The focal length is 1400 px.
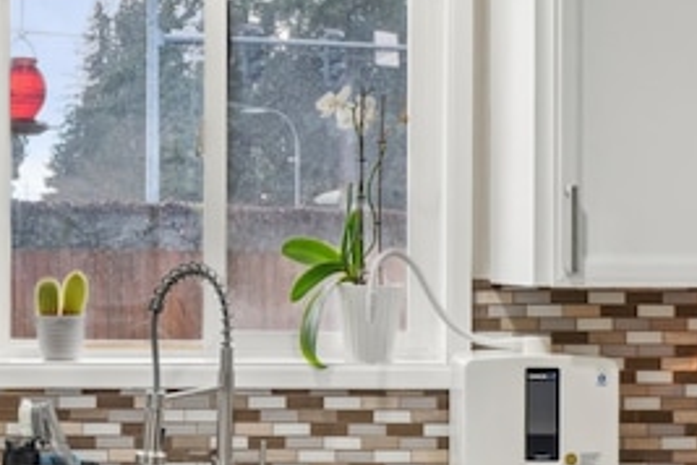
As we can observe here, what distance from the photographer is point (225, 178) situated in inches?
108

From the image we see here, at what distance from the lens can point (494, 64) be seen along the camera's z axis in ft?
8.70

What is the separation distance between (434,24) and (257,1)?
35cm

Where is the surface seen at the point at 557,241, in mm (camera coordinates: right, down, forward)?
(344, 17, 2363)

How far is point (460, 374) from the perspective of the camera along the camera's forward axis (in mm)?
2511

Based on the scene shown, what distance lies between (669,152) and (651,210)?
10 centimetres

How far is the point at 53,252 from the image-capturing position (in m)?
2.71

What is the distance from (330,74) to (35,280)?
0.71 m

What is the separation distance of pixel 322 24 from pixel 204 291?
575 mm

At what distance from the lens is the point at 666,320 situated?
8.91 feet

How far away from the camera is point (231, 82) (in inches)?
109

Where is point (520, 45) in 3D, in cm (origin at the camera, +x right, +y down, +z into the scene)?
(29, -32, 247)

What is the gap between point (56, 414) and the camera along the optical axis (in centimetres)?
255

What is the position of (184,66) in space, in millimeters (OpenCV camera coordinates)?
(-325, -326, 2760)

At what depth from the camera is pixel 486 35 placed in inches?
106

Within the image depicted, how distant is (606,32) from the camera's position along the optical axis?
2.38 meters

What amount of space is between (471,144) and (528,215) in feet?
1.00

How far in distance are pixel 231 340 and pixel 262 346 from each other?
0.19 meters
